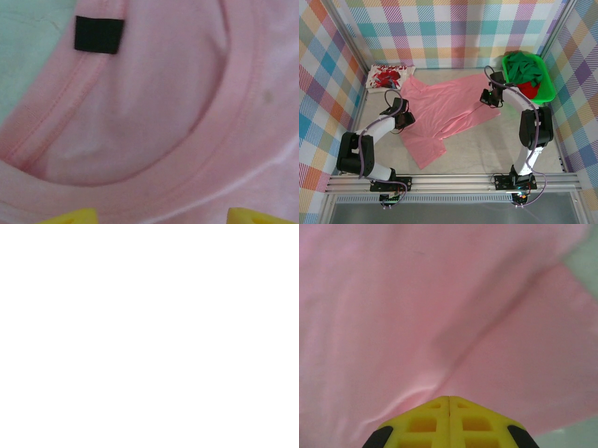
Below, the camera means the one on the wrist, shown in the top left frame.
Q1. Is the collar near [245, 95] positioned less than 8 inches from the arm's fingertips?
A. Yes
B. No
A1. A

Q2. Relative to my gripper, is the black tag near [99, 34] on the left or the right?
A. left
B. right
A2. A

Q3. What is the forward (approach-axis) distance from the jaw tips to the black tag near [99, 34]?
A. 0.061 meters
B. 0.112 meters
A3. A

